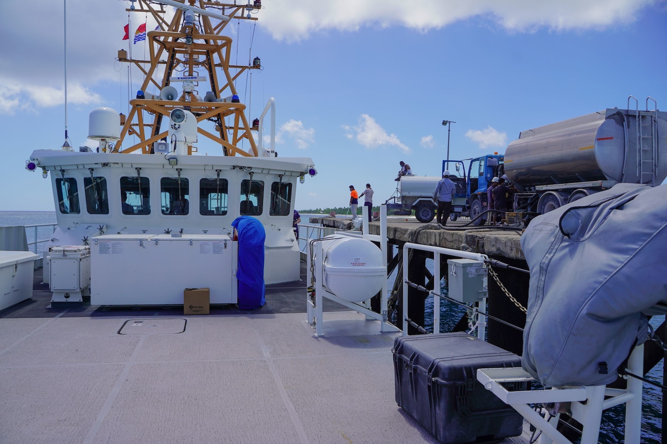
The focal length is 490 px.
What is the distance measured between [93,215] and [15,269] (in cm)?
239

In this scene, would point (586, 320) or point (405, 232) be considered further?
point (405, 232)

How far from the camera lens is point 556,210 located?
263 cm

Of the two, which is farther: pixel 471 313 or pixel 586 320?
pixel 471 313

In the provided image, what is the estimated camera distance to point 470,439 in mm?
3299

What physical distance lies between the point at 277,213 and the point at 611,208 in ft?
30.1

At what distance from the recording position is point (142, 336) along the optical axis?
242 inches

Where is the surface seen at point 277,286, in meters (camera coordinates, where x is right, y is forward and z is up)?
(-1.16, 10.16, -1.35)

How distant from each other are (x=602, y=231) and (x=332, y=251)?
400cm

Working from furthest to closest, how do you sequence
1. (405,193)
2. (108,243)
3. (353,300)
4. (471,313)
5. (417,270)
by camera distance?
1. (405,193)
2. (417,270)
3. (108,243)
4. (353,300)
5. (471,313)

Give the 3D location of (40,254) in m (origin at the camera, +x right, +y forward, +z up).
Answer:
(-6.80, 11.29, -0.75)

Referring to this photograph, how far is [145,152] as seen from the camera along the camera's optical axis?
1157cm

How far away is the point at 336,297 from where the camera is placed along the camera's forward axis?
20.4ft

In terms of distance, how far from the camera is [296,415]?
383 cm

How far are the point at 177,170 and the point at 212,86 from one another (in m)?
3.60

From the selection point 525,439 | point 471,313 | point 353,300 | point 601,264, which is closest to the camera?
point 601,264

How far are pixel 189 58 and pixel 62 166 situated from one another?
4.17 meters

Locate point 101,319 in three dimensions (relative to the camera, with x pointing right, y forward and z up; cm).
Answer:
(-338, 711, -142)

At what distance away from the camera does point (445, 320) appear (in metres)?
15.3

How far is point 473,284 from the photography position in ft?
13.5

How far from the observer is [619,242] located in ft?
6.83

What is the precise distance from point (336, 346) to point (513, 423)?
2.73 metres

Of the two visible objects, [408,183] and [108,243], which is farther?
[408,183]
